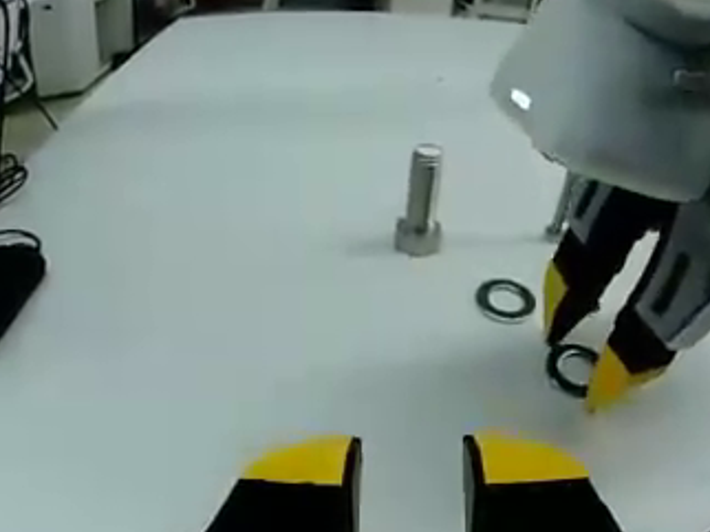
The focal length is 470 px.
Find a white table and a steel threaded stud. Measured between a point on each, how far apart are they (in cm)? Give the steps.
White table: pixel (223, 246), depth ~ 28.9 cm
Steel threaded stud: pixel (422, 199), depth ~ 28.4 cm
Gap across the image ~ 13.2 cm
Depth gap = 28.9 - 28.4 = 0.5 cm
Total distance = sqrt(gap across the image**2 + depth gap**2) = sqrt(13.2**2 + 0.5**2) = 13.2 cm
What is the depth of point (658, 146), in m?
0.10
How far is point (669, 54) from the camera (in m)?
0.08
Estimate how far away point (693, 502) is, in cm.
16.0
